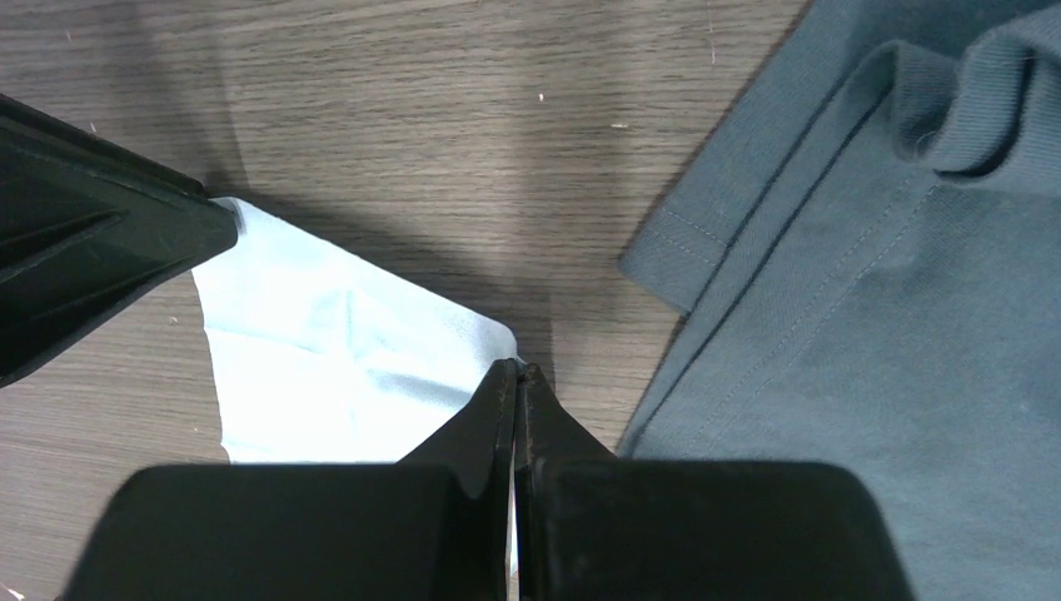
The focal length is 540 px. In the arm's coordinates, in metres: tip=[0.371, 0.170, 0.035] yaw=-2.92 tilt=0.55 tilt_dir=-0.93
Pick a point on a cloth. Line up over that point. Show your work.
Cloth: pixel (352, 357)
Where the gripper would land: (532, 337)
Gap right in the image ≈ -0.066 m
Gap up in the image ≈ -0.015 m
Image right, in the arm's axes = (cos(yaw), sin(yaw)) = (cos(-2.92), sin(-2.92)) = (-0.976, -0.220)
Image up, in the arm's axes = (-sin(yaw), cos(yaw)) = (0.220, -0.976)
Move = gap right × image right + gap up × image up = -0.066 × (-0.976, -0.220) + (-0.015) × (0.220, -0.976) = (0.061, 0.029) m
Goal = tip + move = (0.371, 0.170) + (0.061, 0.029) = (0.432, 0.199) m
Length of the move = √(0.061² + 0.029²) = 0.068 m
Lined up before moving (within 0.02 m)? 0.068 ≥ 0.02, so no
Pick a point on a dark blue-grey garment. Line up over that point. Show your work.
Dark blue-grey garment: pixel (848, 241)
Where the gripper would land: (532, 337)
Gap right in the image ≈ 0.081 m
Gap up in the image ≈ 0.038 m
Image right, in the arm's axes = (cos(yaw), sin(yaw)) = (cos(-2.92), sin(-2.92)) = (-0.976, -0.220)
Image up, in the arm's axes = (-sin(yaw), cos(yaw)) = (0.220, -0.976)
Move = gap right × image right + gap up × image up = 0.081 × (-0.976, -0.220) + 0.038 × (0.220, -0.976) = (-0.071, -0.055) m
Goal = tip + move = (0.371, 0.170) + (-0.071, -0.055) = (0.300, 0.115) m
Length of the move = √((-0.071)² + (-0.055)²) = 0.090 m
Lined up before moving (within 0.02 m)? 0.090 ≥ 0.02, so no
